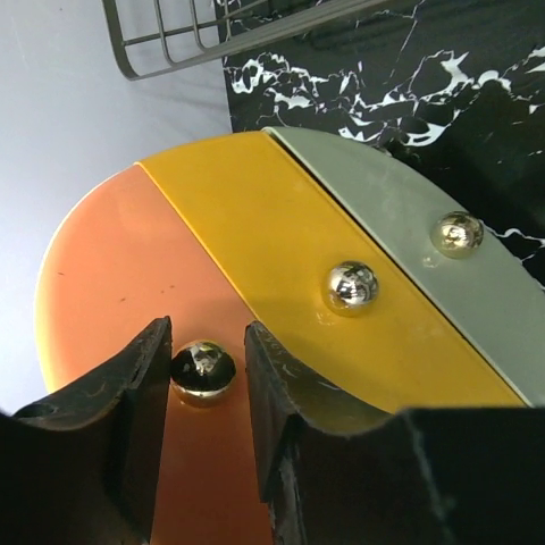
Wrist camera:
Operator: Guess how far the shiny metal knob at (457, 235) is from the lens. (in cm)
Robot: 17.8 cm
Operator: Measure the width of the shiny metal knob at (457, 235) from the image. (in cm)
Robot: 1.9 cm
